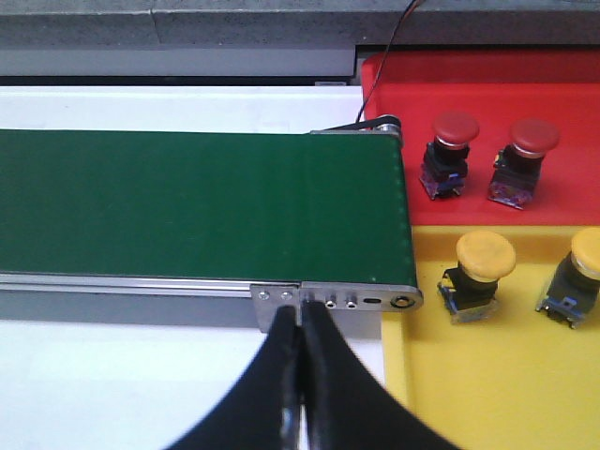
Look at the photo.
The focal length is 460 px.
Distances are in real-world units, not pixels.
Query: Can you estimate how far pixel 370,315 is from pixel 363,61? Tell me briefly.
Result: Estimated: 310 mm.
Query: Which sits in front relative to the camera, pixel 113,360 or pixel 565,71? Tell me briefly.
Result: Pretty sure it's pixel 113,360.
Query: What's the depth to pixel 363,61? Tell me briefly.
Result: Estimated at 539 mm.
